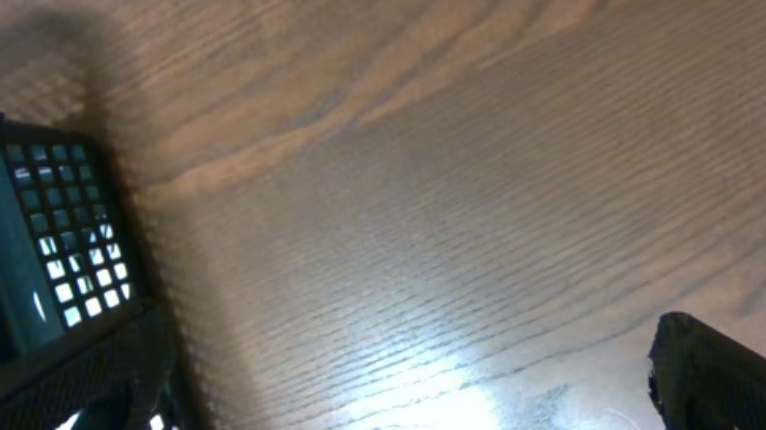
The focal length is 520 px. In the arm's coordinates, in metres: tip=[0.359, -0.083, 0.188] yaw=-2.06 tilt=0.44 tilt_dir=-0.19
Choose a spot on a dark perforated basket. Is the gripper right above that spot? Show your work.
Dark perforated basket: at (11, 270)
Going straight down, the gripper lands at: (455, 216)
Gap right in the picture ≈ -0.276 m
Gap up in the picture ≈ -0.041 m
Picture right, in the arm's axes = (cos(yaw), sin(yaw)) = (cos(-2.06), sin(-2.06)) = (-0.470, -0.883)
Picture up, in the arm's axes = (-sin(yaw), cos(yaw)) = (0.883, -0.470)
Move = gap right × picture right + gap up × picture up = -0.276 × (-0.470, -0.883) + (-0.041) × (0.883, -0.470) = (0.094, 0.263) m
Goal = tip + move = (0.359, -0.083) + (0.094, 0.263) = (0.453, 0.180) m
Length of the move = √(0.094² + 0.263²) = 0.279 m
Lined up (within 0.02 m)? 0.279 ≥ 0.02, so no
